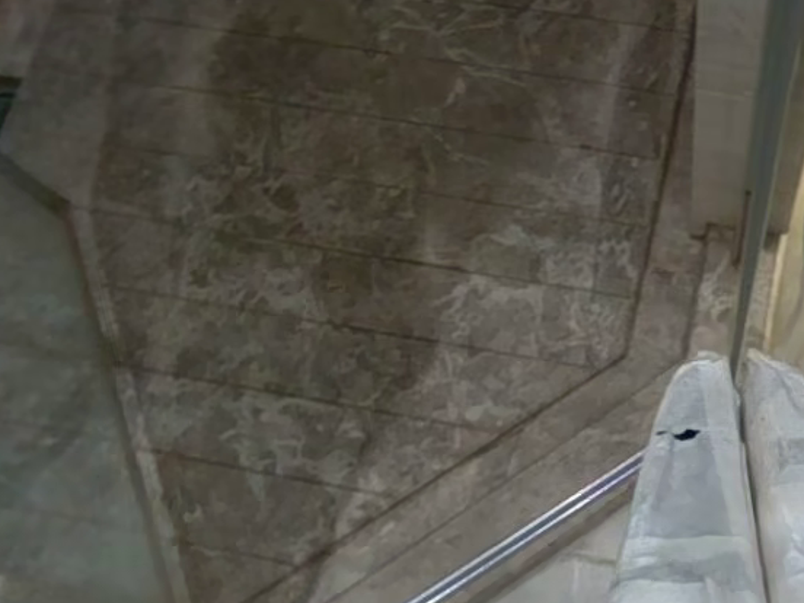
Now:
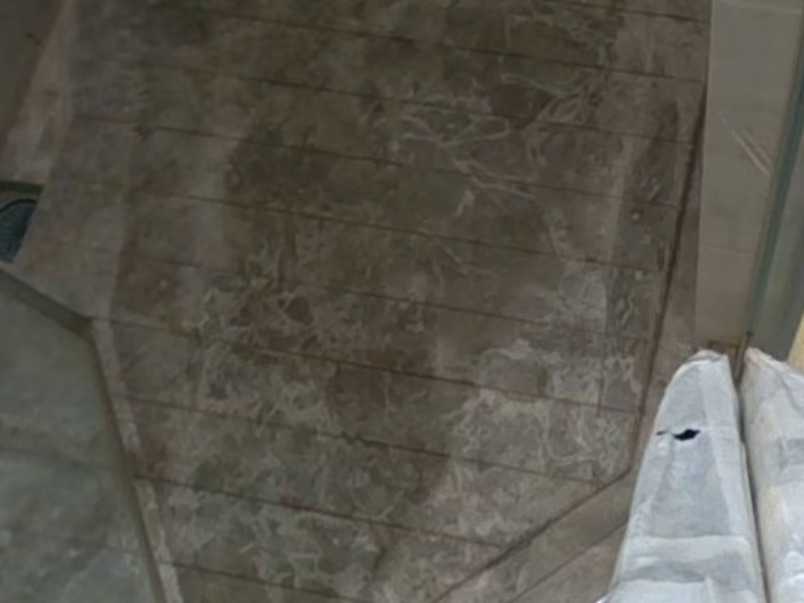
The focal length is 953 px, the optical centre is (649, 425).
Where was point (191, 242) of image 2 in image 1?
[174, 131]
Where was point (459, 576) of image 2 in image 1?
[448, 462]
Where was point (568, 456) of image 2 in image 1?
[561, 341]
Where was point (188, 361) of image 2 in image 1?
[170, 250]
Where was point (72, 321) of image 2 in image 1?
[54, 205]
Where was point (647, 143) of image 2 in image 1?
[643, 32]
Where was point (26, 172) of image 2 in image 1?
[6, 65]
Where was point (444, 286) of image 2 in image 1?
[434, 173]
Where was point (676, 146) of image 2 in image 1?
[673, 34]
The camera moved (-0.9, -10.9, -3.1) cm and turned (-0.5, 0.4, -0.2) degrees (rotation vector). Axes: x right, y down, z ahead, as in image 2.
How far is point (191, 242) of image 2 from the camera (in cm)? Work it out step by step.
Match in image 1: (174, 131)
Lens distortion: small
With the camera's turn undone = (174, 131) rotated by (0.5, -0.4, 0.2) degrees = (165, 119)
Disparity in y = 119 - 242 = -123 px
Pixels from centre = 119 - 425 = -306 px
Depth = (focal length * move down - pixels from centre * move ahead) / disparity = (953 * (-10.9) - (-306) * (-3.1)) / (-123) = (-10387.7 - 948.6) / (-123) = -11336.3 / (-123) = 92.2 cm
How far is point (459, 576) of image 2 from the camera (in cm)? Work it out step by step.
Match in image 1: (448, 462)
Lens distortion: small
With the camera's turn undone = (448, 462) rotated by (0.5, -0.4, 0.2) degrees = (441, 453)
Disparity in y = 453 - 576 = -123 px
Pixels from centre = 453 - 425 = 28 px
Depth = (focal length * move down - pixels from centre * move ahead) / disparity = (953 * (-10.9) - 28 * (-3.1)) / (-123) = (-10387.7 - (-86.8)) / (-123) = -10300.9 / (-123) = 83.7 cm
